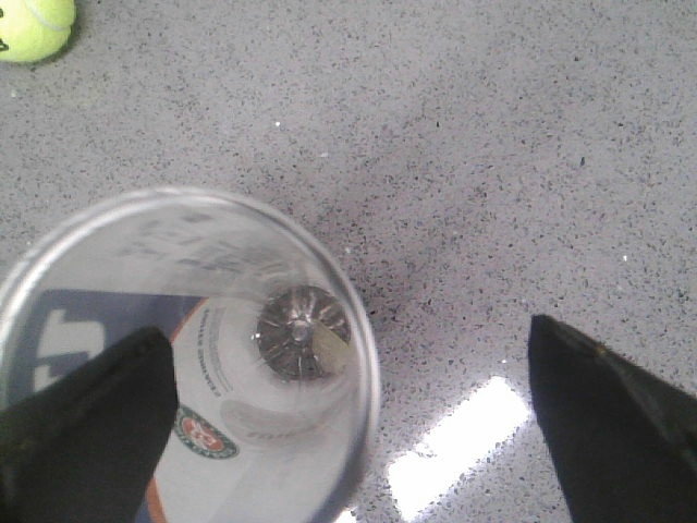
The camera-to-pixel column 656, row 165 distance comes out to 32.4 centimeters.
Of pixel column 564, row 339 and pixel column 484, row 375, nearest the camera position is pixel column 564, row 339.
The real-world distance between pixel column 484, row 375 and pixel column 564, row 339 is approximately 21.7 centimeters.
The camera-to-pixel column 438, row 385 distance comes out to 30.0 centimeters.
